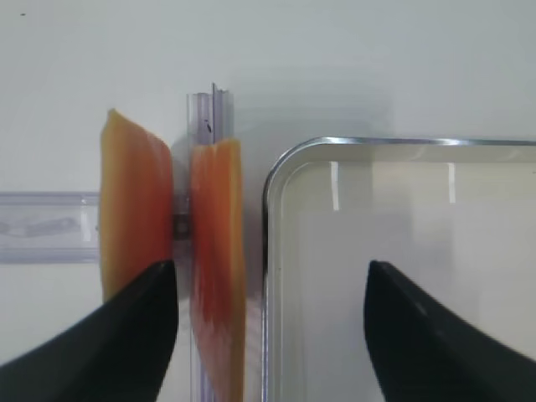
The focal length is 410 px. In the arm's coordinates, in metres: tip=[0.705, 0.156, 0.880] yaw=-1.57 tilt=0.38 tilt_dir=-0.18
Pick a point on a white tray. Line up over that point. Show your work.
White tray: pixel (441, 208)
Going straight down, the gripper lands at: (257, 238)
Offset right in the picture ≈ 0.097 m
Offset up in the picture ≈ 0.014 m
Picture right, in the arm's axes = (cos(yaw), sin(yaw)) = (cos(-1.57), sin(-1.57)) = (0.001, -1.000)
Picture up, in the arm's axes = (-sin(yaw), cos(yaw)) = (1.000, 0.001)
Move = offset right × picture right + offset up × picture up = 0.097 × (0.001, -1.000) + 0.014 × (1.000, 0.001) = (0.014, -0.097) m
Target = tip + move = (0.705, 0.156) + (0.014, -0.097) = (0.719, 0.059) m
Length of the move = √(0.014² + (-0.097)²) = 0.098 m
Lined up before the move (within 0.02 m)? 0.098 ≥ 0.02, so no
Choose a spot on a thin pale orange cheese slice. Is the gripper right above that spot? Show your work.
Thin pale orange cheese slice: pixel (219, 301)
Going straight down, the gripper lands at: (257, 238)
Offset right in the picture ≈ -0.016 m
Offset up in the picture ≈ -0.009 m
Picture right, in the arm's axes = (cos(yaw), sin(yaw)) = (cos(-1.57), sin(-1.57)) = (0.001, -1.000)
Picture up, in the arm's axes = (-sin(yaw), cos(yaw)) = (1.000, 0.001)
Move = offset right × picture right + offset up × picture up = -0.016 × (0.001, -1.000) + (-0.009) × (1.000, 0.001) = (-0.009, 0.016) m
Target = tip + move = (0.705, 0.156) + (-0.009, 0.016) = (0.696, 0.172) m
Length of the move = √((-0.009)² + 0.016²) = 0.018 m
Lined up (within 0.02 m)? 0.018 < 0.02, so yes
